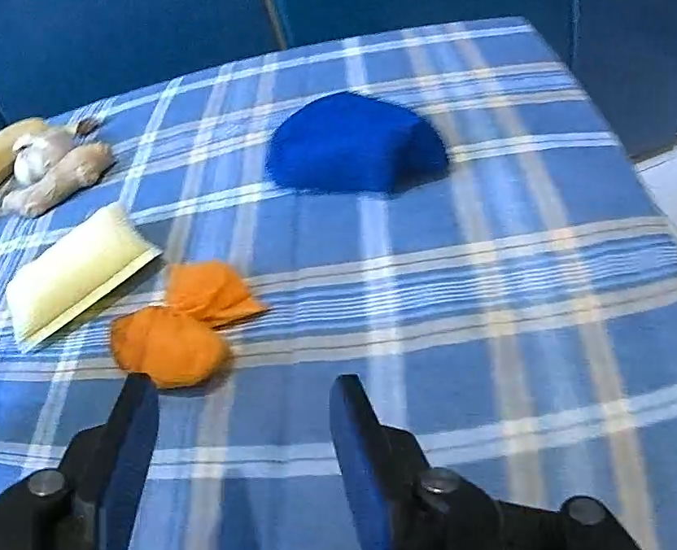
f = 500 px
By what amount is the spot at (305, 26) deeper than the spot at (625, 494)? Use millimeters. ~433 mm
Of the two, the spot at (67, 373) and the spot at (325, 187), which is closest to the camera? the spot at (67, 373)
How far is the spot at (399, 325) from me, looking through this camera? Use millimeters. ~203 mm
